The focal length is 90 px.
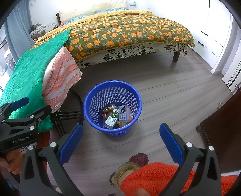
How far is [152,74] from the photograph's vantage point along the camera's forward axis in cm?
82.3

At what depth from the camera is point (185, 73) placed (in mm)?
823

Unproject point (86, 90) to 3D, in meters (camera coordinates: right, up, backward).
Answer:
(-0.294, 0.074, -0.756)

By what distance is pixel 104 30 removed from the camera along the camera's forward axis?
1.600 feet

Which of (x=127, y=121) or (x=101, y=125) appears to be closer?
(x=127, y=121)

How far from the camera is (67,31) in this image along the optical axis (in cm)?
48.6

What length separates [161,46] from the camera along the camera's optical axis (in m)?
0.694

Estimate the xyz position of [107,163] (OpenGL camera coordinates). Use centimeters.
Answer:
(-7.7, -38.4, -46.3)

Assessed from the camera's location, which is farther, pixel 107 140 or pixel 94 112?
pixel 107 140

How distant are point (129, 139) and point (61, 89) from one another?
0.467 m

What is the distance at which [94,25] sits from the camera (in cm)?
48.8

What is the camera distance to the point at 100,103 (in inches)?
20.67

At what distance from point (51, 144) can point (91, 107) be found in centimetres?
38.9

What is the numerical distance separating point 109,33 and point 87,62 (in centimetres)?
29.7

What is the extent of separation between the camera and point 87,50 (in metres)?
0.506

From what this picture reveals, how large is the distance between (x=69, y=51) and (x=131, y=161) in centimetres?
75.7

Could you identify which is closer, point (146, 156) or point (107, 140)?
point (146, 156)
